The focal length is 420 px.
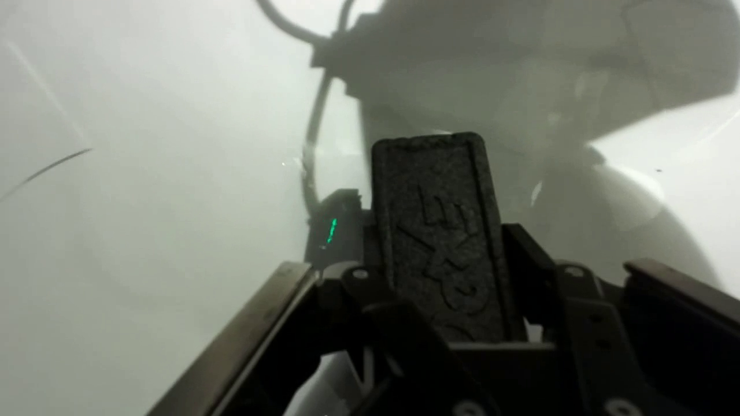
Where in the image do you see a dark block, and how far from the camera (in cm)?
[441,230], 16.1 cm

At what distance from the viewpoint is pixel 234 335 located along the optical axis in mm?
97

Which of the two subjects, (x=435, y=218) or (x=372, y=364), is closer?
(x=372, y=364)

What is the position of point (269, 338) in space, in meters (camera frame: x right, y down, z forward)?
(-0.022, 0.029, 0.095)

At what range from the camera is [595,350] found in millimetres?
86

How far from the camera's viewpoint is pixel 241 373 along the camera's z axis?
8.5 centimetres

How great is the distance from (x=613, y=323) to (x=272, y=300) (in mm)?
81

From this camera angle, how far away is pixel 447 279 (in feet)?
0.501

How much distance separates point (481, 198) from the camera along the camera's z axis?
166 millimetres

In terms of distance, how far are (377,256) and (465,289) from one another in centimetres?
3.7

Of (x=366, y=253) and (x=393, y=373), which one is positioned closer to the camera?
(x=393, y=373)

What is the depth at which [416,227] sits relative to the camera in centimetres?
16.1

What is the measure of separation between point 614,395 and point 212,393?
72mm

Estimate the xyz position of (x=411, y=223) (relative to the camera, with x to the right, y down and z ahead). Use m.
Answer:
(0.016, 0.006, 0.162)

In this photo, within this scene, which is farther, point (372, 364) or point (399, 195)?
point (399, 195)

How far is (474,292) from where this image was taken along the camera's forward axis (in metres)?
0.151

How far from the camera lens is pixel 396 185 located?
168mm

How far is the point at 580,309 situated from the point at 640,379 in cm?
2.4
